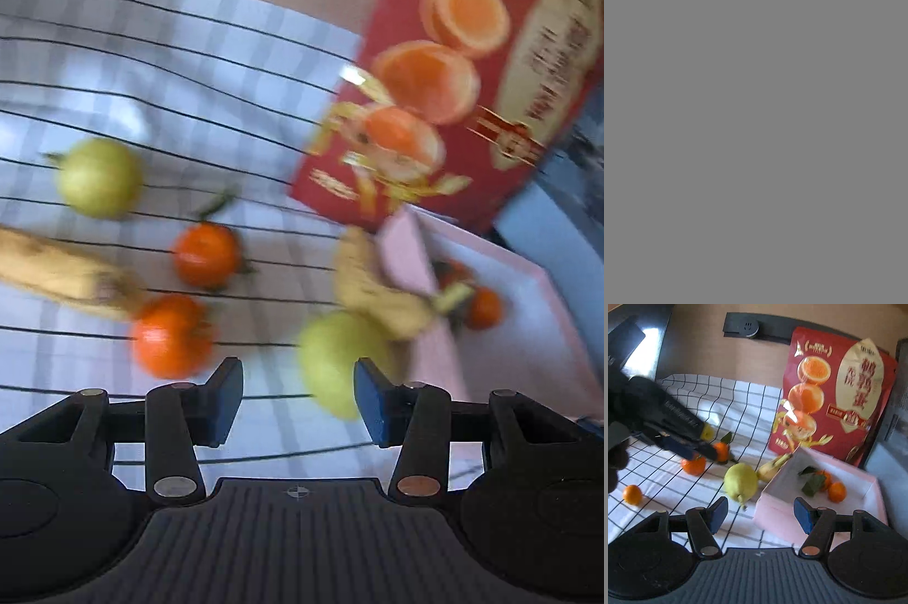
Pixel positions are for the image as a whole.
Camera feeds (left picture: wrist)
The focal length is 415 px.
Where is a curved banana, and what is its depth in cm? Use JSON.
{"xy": [378, 289], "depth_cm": 28.1}
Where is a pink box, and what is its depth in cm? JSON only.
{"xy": [539, 322], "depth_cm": 38.4}
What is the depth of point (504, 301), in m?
0.424
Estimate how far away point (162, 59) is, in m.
0.327
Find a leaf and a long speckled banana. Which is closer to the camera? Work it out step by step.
Leaf: at (217, 204), depth ≈ 27.9 cm
Long speckled banana: at (36, 267), depth ≈ 20.1 cm
Comparison: 20.1 < 27.9
Closer: long speckled banana
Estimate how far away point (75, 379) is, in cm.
20.0
